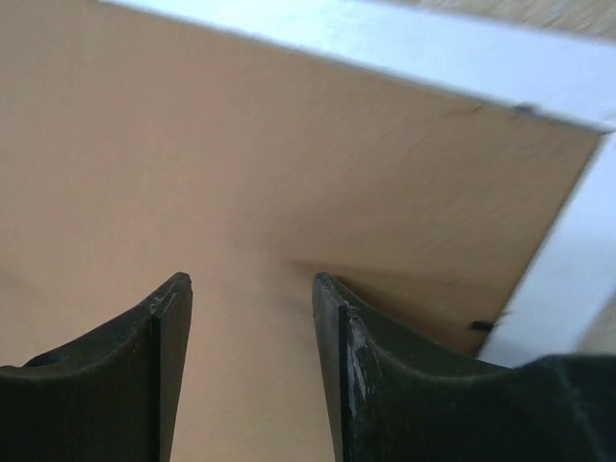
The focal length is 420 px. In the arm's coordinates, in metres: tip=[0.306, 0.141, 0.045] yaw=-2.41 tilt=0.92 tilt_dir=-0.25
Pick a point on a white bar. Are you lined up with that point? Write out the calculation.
White bar: at (596, 241)
Spot straight below the gripper: (292, 266)
Offset right in the image ≈ 0.096 m
Offset up in the image ≈ 0.020 m
Image right, in the arm's axes = (cos(yaw), sin(yaw)) = (cos(-2.41), sin(-2.41)) = (-0.744, -0.668)
Image up, in the arm's axes = (-sin(yaw), cos(yaw)) = (0.668, -0.744)
Move = offset right · image right + offset up · image up = 0.096 · (-0.744, -0.668) + 0.020 · (0.668, -0.744) = (-0.058, -0.079) m
New position = tip + move = (0.306, 0.141) + (-0.058, -0.079) = (0.248, 0.062) m
Length of the move = √((-0.058)² + (-0.079)²) = 0.098 m
Lined up (within 0.02 m)? 0.098 ≥ 0.02, so no
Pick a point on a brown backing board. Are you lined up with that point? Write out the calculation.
Brown backing board: at (157, 148)
Spot straight below the gripper: (292, 266)
Offset right in the image ≈ -0.073 m
Offset up in the image ≈ 0.048 m
Image right, in the arm's axes = (cos(yaw), sin(yaw)) = (cos(-2.41), sin(-2.41)) = (-0.744, -0.668)
Image up, in the arm's axes = (-sin(yaw), cos(yaw)) = (0.668, -0.744)
Move = offset right · image right + offset up · image up = -0.073 · (-0.744, -0.668) + 0.048 · (0.668, -0.744) = (0.086, 0.013) m
New position = tip + move = (0.306, 0.141) + (0.086, 0.013) = (0.392, 0.154) m
Length of the move = √(0.086² + 0.013²) = 0.087 m
Lined up (within 0.02 m)? 0.087 ≥ 0.02, so no
